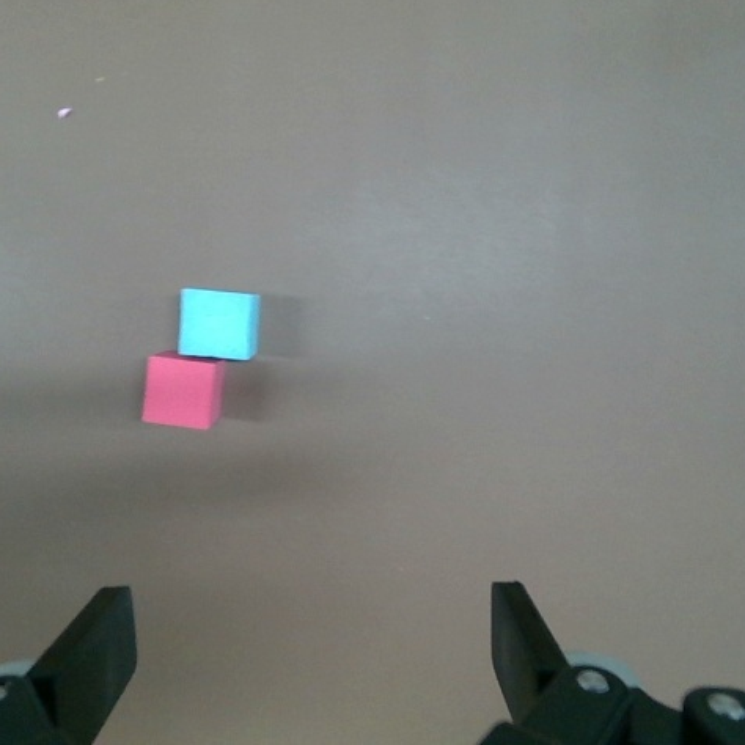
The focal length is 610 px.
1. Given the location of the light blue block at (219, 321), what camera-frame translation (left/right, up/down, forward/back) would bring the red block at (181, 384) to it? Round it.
3 cm right, 6 cm up, 0 cm back
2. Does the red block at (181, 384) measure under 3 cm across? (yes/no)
No
